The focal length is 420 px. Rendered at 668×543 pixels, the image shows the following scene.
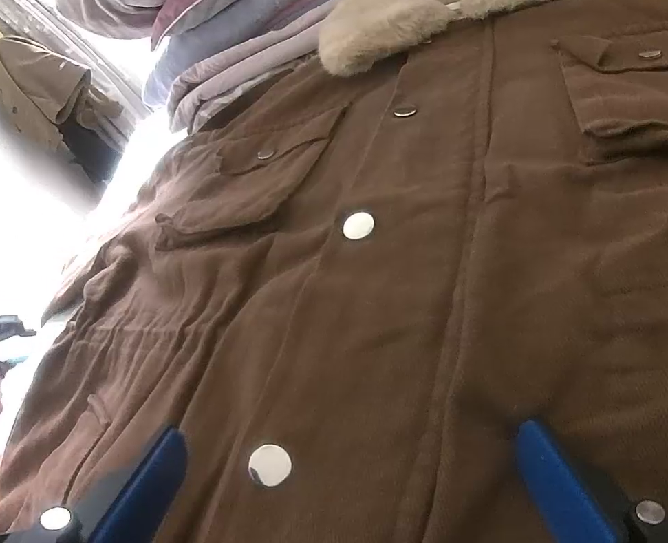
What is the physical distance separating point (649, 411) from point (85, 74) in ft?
7.23

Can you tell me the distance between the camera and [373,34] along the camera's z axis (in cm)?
30.8

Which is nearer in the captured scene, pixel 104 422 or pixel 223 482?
pixel 223 482

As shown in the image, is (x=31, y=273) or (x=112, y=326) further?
(x=31, y=273)

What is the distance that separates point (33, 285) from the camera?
56.46 inches

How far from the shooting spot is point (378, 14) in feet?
1.04

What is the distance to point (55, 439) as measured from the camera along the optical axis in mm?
226

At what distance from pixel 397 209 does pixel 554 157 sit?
7.2 cm

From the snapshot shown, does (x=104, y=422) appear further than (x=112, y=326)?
No

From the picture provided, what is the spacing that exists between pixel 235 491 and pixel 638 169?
0.18 meters

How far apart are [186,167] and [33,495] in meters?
0.33

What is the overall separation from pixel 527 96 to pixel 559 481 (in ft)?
0.64

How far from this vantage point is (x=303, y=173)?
10.36 inches

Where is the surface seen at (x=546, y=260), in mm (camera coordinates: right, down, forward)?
(66, -5, 122)

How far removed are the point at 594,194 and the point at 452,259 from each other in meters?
0.06

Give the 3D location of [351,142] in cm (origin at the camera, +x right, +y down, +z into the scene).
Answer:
(1.1, -8.3, 26.4)

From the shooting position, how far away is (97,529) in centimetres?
6.1

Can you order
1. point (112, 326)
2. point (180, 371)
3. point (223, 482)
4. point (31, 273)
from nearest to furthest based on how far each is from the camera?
point (223, 482)
point (180, 371)
point (112, 326)
point (31, 273)

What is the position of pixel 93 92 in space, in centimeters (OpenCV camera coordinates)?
(-116.4, -89.6, 170.6)

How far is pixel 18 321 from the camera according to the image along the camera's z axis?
0.49 meters

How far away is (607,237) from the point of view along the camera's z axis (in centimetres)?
11.3

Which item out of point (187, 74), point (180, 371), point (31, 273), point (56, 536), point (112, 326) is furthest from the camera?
point (31, 273)

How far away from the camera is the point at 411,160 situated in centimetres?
20.9
